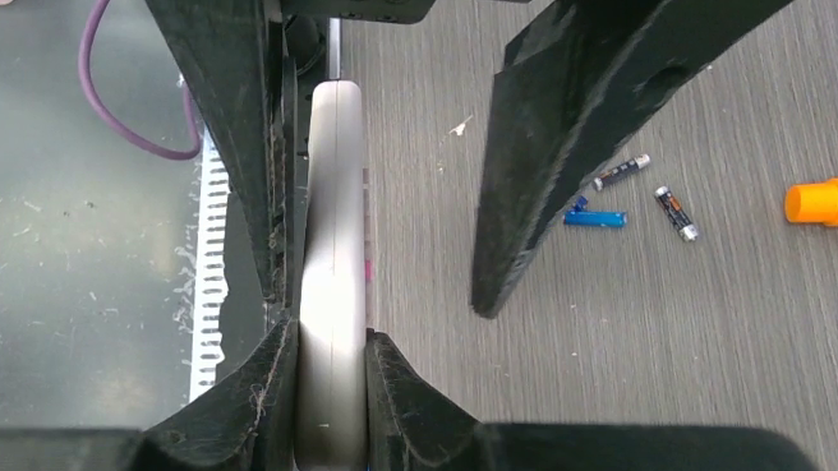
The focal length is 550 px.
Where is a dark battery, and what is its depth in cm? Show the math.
Pixel: (670, 203)
Endpoints: (659, 188), (693, 240)
Apparent span = √((693 - 659)² + (240 - 188)²) = 62 px
True span ≈ 4.4 cm
Distance from the camera = focal length · true span / apparent span = 550 · 4.4 / 62 = 39.0 cm
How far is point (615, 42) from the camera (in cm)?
9.2
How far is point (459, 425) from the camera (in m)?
0.081
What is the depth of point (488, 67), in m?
0.455
